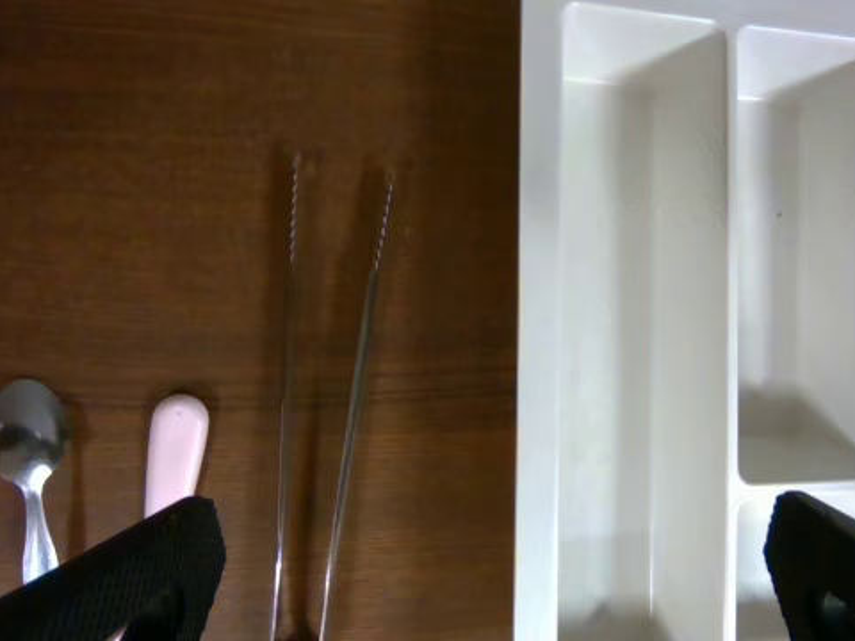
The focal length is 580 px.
Prompt: A caption banner slides in from one edge of the photo. From which edge, top or bottom, must it come to cover the spoon @ column 27, row 426 before the thin metal utensil @ column 373, row 278?
Response: bottom

Prompt: A hand sweeping in sideways from the right side of the frame would come level with which one first, the thin metal utensil @ column 373, row 278 or the spoon @ column 27, row 426?
Response: the thin metal utensil

Prompt: Between the thin metal utensil @ column 373, row 278 and the spoon @ column 27, row 426, which has the larger pixel column number, counting from the image's left edge: the spoon @ column 27, row 426 or the thin metal utensil @ column 373, row 278?
Response: the thin metal utensil

Prompt: If the screen darkens row by row starting at the bottom, which of the thin metal utensil @ column 373, row 278 or the spoon @ column 27, row 426 goes dark first?
Response: the spoon

